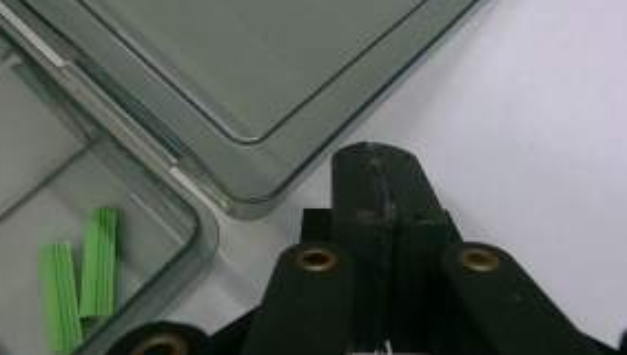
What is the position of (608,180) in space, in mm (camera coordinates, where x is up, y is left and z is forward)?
(-1, -87, 138)

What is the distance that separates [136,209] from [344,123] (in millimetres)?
59

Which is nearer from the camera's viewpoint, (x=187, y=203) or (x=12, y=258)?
(x=187, y=203)

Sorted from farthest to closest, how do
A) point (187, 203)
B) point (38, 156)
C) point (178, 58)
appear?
point (178, 58), point (38, 156), point (187, 203)

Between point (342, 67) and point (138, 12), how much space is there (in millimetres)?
61

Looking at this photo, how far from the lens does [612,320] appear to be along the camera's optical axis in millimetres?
125

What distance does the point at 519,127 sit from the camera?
141 mm

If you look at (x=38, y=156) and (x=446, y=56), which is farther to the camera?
(x=446, y=56)

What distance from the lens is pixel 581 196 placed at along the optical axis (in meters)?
0.136

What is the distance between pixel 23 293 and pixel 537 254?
129 millimetres

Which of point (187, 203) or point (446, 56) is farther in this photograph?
point (446, 56)

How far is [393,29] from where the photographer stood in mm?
144

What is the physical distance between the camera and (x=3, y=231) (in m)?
0.118

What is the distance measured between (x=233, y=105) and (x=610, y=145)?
11.3 cm

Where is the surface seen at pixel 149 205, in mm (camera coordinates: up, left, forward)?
(-7, 41, 123)

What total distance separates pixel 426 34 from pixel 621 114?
66mm

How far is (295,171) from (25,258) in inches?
2.67

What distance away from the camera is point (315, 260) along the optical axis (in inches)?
2.76

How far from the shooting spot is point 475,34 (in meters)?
0.151

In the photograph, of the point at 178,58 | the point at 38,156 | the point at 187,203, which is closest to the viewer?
the point at 187,203

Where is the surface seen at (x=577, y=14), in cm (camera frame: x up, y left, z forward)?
(5.5, -8.9, 15.7)

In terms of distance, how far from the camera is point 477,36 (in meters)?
0.151

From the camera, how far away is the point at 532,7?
156mm
